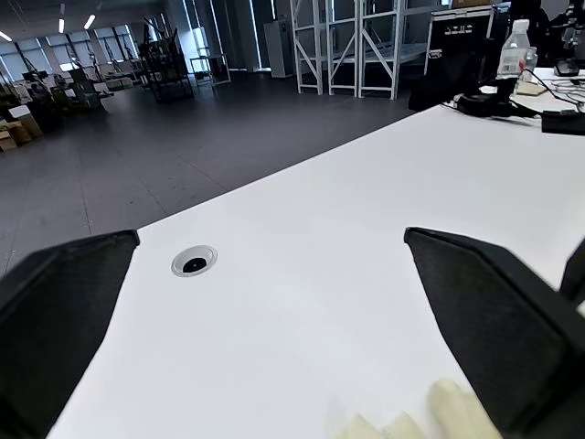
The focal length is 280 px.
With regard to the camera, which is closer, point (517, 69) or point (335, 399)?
point (335, 399)

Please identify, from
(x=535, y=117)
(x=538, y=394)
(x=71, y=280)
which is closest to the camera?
(x=538, y=394)

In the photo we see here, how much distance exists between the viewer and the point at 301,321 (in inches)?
11.93

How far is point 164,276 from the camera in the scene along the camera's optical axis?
0.384m

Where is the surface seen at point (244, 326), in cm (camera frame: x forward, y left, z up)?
(30.4, 5.5, -10.4)

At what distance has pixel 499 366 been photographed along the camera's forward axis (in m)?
0.057

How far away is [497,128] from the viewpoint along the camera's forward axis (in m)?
0.701

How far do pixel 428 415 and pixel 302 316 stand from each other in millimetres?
142

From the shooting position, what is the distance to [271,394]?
0.243 m

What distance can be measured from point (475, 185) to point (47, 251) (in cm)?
58.3

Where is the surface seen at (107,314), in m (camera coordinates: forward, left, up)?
(0.084, 0.057, -0.025)

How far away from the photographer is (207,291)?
35.3 cm

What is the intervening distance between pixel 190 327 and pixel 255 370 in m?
0.095

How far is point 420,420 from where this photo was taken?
0.692ft

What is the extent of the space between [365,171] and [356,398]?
462 millimetres

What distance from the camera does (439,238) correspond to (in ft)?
0.263

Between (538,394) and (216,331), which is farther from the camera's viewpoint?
(216,331)
